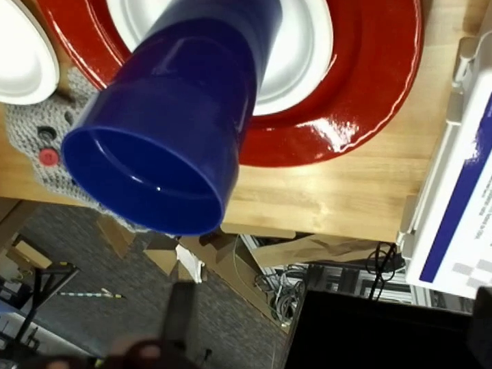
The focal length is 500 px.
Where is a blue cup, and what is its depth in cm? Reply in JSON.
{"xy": [144, 182], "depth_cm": 29.6}
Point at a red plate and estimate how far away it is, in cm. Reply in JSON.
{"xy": [302, 135], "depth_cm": 38.0}
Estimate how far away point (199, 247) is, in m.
2.699
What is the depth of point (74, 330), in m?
5.643
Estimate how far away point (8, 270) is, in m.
4.616
